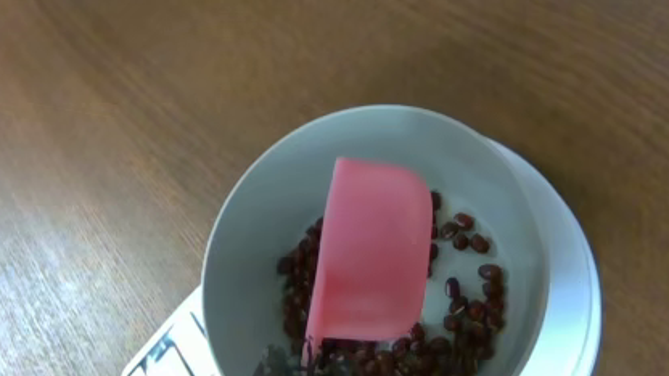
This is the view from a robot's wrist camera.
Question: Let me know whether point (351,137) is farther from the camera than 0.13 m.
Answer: Yes.

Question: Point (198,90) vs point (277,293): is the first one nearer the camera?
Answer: No.

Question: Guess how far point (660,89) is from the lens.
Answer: 0.249 m.

